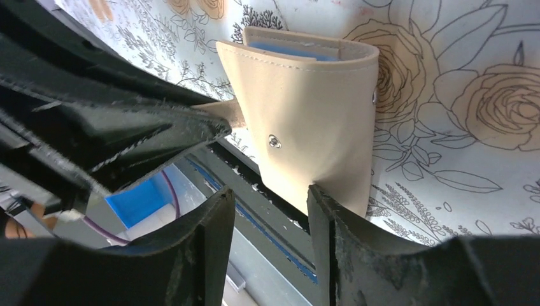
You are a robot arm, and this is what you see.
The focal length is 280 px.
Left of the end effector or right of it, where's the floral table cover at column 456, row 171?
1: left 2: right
2
